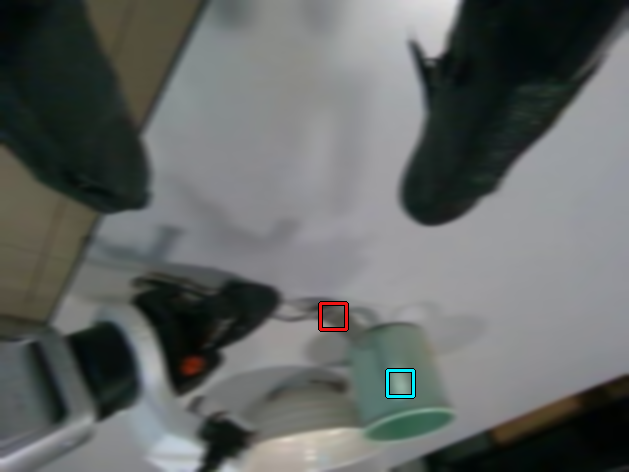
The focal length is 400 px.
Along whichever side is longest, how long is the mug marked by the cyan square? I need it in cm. 11.0 centimetres.
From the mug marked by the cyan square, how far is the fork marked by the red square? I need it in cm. 7.4 centimetres.
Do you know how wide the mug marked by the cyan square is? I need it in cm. 7.3 centimetres.
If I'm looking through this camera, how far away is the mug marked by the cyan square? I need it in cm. 31.1 centimetres.
